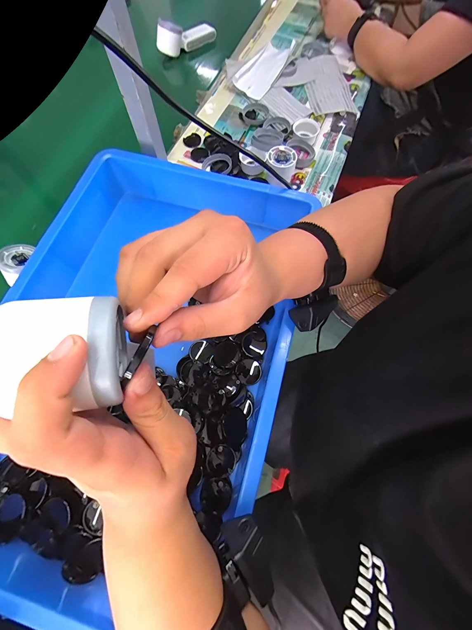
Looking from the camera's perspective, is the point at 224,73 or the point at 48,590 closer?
the point at 48,590

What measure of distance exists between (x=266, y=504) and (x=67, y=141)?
33.99 inches

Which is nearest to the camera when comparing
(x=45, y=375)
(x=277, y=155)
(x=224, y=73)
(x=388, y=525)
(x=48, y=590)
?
(x=45, y=375)

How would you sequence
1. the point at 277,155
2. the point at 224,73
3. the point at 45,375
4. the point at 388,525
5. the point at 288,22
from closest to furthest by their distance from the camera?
the point at 45,375, the point at 388,525, the point at 277,155, the point at 224,73, the point at 288,22

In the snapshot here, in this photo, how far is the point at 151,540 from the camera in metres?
0.171

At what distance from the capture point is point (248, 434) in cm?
35.3

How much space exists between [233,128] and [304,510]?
0.722 m

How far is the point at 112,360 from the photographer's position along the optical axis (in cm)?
12.2

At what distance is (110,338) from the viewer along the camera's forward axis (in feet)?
0.404

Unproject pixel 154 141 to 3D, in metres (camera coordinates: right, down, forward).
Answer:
(-0.139, -0.297, 0.453)

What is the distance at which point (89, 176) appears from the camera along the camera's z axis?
425mm

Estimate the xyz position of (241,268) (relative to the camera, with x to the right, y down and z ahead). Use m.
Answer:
(0.004, -0.032, 0.180)

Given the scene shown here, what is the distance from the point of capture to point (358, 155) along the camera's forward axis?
0.813m

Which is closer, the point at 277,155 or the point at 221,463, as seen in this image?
the point at 221,463

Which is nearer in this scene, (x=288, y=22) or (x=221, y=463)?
(x=221, y=463)

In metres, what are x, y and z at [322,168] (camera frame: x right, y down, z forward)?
(0.174, -0.294, 0.531)

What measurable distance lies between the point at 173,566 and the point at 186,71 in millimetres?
1013

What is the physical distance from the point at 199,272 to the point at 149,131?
0.414 m

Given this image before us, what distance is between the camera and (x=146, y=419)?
15.1 cm

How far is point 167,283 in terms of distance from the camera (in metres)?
0.149

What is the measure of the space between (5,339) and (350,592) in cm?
34.1

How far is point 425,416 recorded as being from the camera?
213 millimetres

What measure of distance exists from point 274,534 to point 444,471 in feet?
1.289
